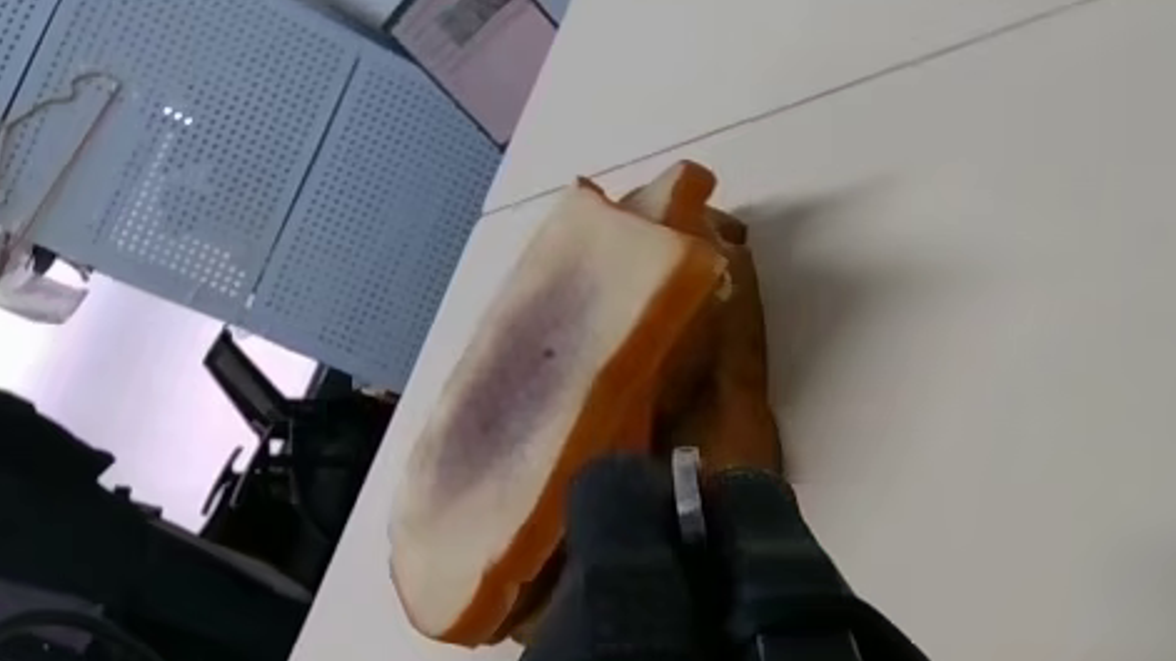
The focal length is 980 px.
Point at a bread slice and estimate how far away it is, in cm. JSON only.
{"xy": [550, 392], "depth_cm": 26.6}
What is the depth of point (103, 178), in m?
1.41
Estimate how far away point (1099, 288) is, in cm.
19.4
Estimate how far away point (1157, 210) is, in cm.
18.9
